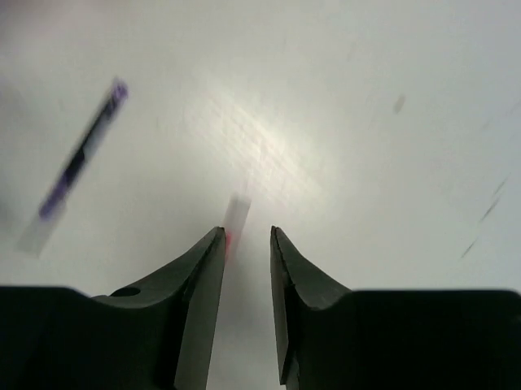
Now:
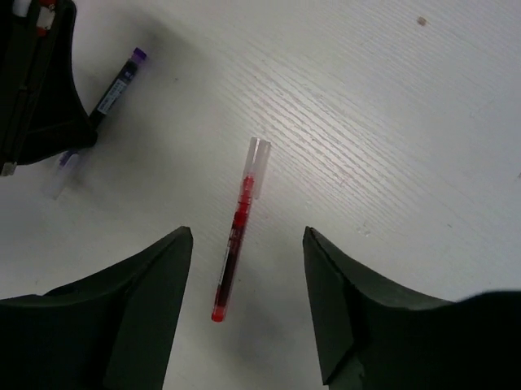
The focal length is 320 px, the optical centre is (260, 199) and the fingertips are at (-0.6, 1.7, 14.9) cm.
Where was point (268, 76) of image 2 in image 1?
[253, 139]
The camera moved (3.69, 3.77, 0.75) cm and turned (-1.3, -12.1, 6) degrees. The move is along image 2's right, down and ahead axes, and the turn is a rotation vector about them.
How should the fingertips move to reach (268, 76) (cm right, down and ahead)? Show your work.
Match in image 1: (253, 139)
Lens distortion: small
Without the rotation = (253, 139) rotated by (1.3, 12.1, -6) degrees = (314, 128)
Shift in y = 128 - 76 = 52 px
Pixels from centre = 128 - 199 = -71 px
Depth = (focal length * move down - pixels from centre * move ahead) / shift = (320 * 3.77 - (-71) * 0.75) / 52 = (1206.4 - (-53.25)) / 52 = 1259.65 / 52 = 24.2 cm
Right of the camera = (x - centre x) * depth / focal length = (268 - 260) * 24.2 / 320 = 0.6 cm
Down from the camera = (y - centre y) * depth / focal length = (76 - 199) * 24.2 / 320 = -9.3 cm
From the fingertips = (right, down, depth) - fingertips = (0.6, -9.3, 24.2) - (-0.6, 1.7, 14.9) = (1.2, -11.0, 9.3) cm
If I closed now, would that point be between the fingertips? no
